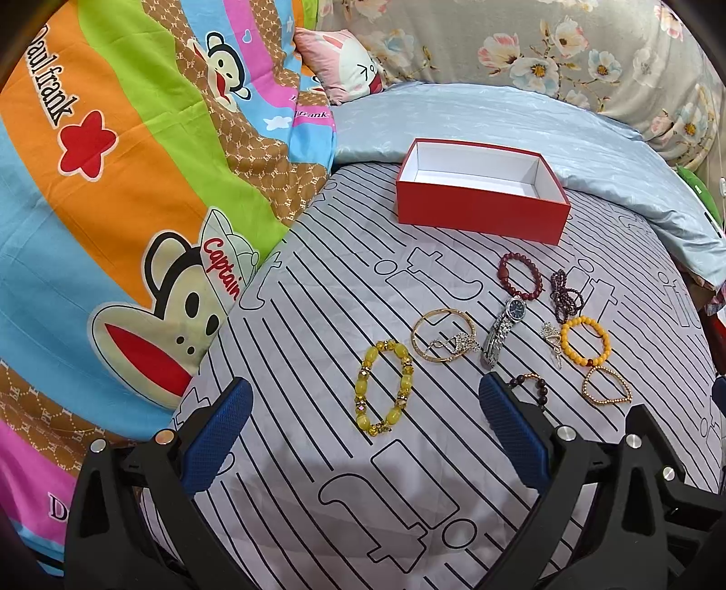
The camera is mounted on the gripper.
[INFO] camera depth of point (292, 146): 505 millimetres
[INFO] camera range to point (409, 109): 679 millimetres
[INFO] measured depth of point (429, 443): 192 millimetres
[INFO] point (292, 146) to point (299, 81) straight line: 318 millimetres
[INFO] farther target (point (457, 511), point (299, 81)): point (299, 81)
